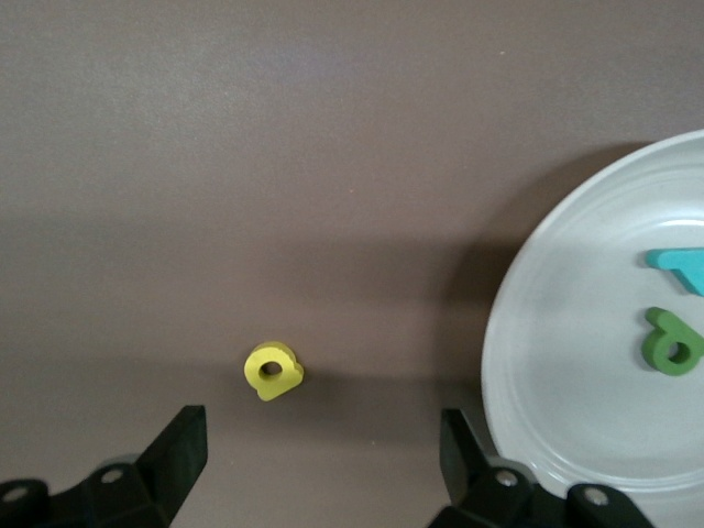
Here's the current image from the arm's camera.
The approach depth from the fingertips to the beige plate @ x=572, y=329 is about 4.2 centimeters.
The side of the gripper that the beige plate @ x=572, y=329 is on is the right.
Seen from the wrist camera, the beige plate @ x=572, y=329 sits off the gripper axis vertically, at 2.4 centimeters up.
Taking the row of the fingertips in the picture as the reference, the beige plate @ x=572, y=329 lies above it.
